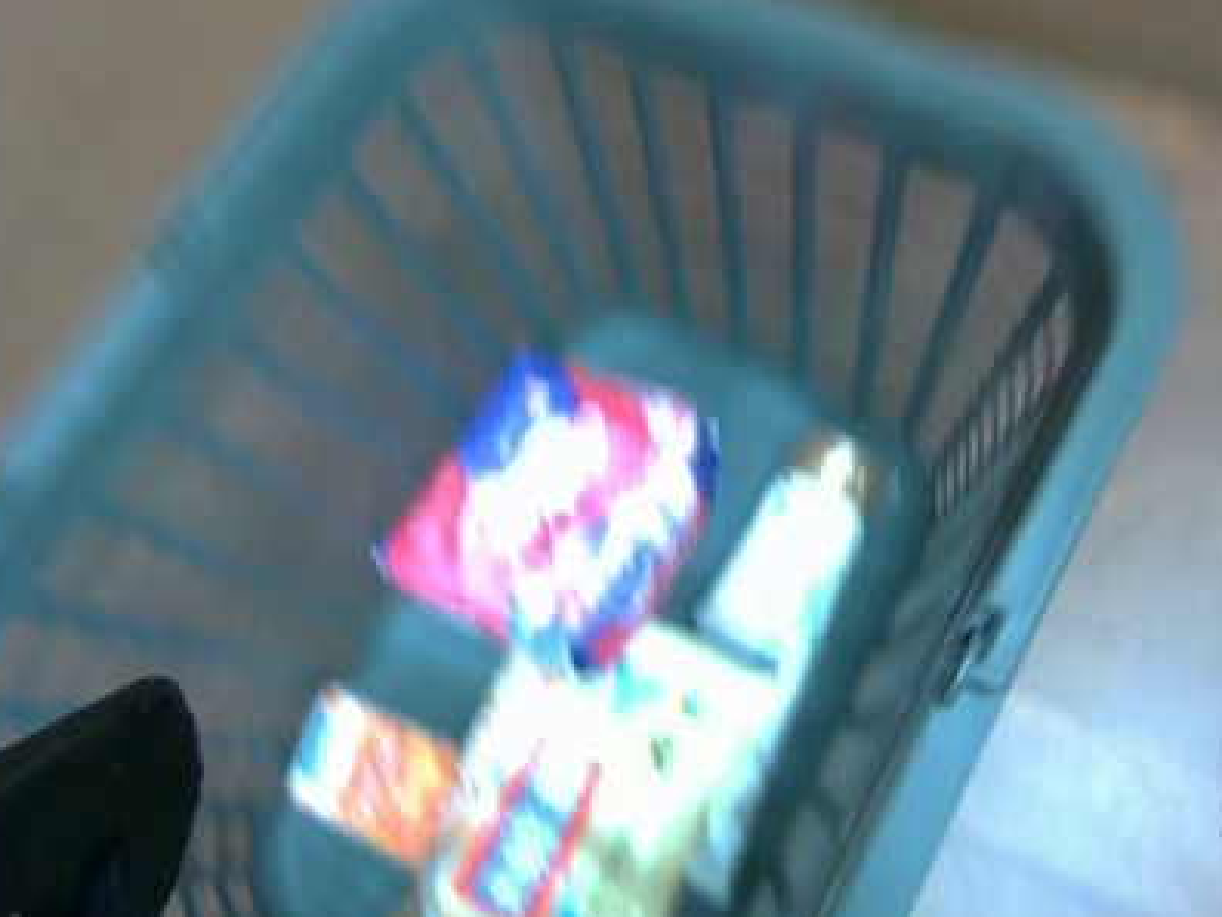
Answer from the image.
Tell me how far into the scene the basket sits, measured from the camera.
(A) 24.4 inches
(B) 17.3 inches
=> (B)
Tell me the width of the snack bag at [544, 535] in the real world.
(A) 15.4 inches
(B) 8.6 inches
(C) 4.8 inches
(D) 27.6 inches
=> (C)
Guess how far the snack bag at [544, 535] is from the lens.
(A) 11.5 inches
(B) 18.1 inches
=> (B)
